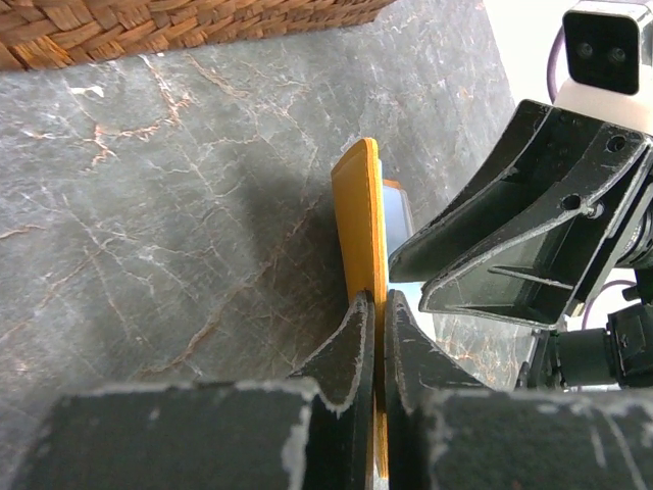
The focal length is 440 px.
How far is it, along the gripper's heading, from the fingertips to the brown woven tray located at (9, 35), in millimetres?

Still 24 mm.

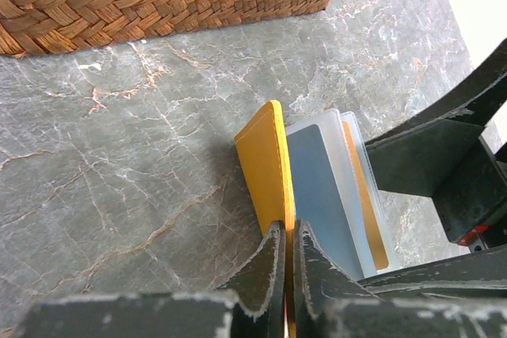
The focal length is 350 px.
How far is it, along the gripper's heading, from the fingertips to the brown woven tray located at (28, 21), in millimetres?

Still 49 mm.

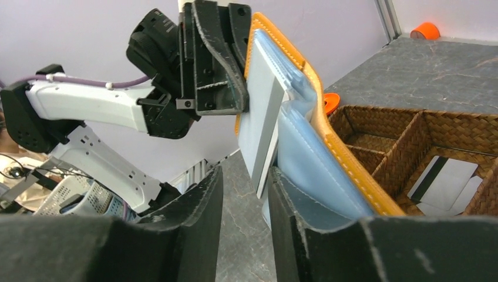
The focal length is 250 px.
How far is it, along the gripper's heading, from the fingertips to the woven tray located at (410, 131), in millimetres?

Still 163 mm.

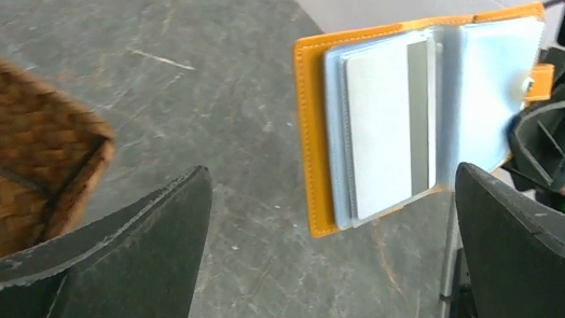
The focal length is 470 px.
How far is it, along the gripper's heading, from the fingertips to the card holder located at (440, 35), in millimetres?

Still 103 mm.

